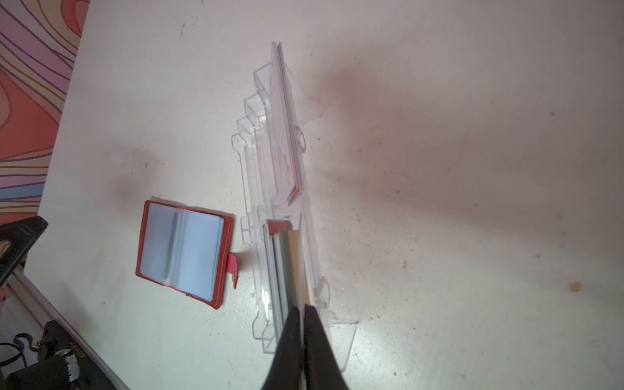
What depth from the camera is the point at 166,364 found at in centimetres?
28.8

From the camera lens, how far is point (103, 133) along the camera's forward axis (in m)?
0.391

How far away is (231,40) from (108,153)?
0.286 m

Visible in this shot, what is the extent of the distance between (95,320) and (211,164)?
31.9 centimetres

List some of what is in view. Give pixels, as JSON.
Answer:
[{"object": "clear acrylic rack", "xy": [256, 168]}]

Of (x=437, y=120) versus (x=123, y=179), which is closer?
(x=437, y=120)

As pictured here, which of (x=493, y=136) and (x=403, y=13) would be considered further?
(x=403, y=13)

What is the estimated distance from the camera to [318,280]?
215mm

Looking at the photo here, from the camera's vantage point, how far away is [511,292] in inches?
6.50

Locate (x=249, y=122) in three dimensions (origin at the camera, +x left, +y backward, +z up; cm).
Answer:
(6.3, -27.2, 8.4)

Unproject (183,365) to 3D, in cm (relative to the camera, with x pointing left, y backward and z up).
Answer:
(14.7, -27.7, -20.4)

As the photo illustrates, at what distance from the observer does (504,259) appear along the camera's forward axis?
0.168 metres

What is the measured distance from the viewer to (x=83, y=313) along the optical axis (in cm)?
36.7

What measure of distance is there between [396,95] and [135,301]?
42.6cm

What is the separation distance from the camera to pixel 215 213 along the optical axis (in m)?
0.279

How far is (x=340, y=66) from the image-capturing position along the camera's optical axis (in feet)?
0.764

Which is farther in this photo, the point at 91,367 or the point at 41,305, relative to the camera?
the point at 41,305

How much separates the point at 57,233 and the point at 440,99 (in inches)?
25.73
